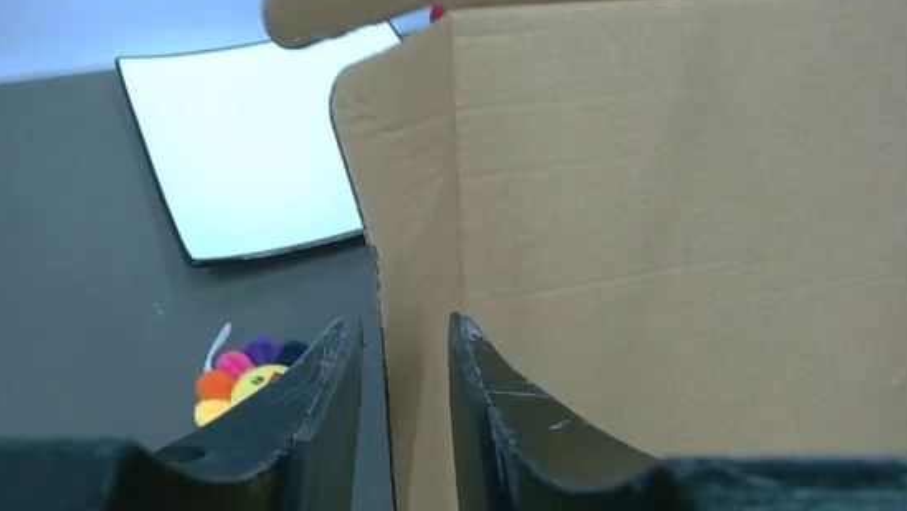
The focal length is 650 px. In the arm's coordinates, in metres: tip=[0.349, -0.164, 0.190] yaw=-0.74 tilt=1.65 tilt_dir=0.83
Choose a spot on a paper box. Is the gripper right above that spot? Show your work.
Paper box: pixel (641, 161)
Where the gripper would land: (402, 332)
Gap right in the image ≈ 0.069 m
Gap up in the image ≈ 0.059 m
Image right, in the arm's axes = (cos(yaw), sin(yaw)) = (cos(-0.74), sin(-0.74)) = (0.738, -0.674)
Image up, in the arm's axes = (-sin(yaw), cos(yaw)) = (0.674, 0.738)
Move = gap right × image right + gap up × image up = 0.069 × (0.738, -0.674) + 0.059 × (0.674, 0.738) = (0.091, -0.003) m
Target = tip + move = (0.349, -0.164) + (0.091, -0.003) = (0.440, -0.167) m
Length of the move = √(0.091² + (-0.003)²) = 0.091 m
Lined up (within 0.02 m)? 0.091 ≥ 0.02, so no
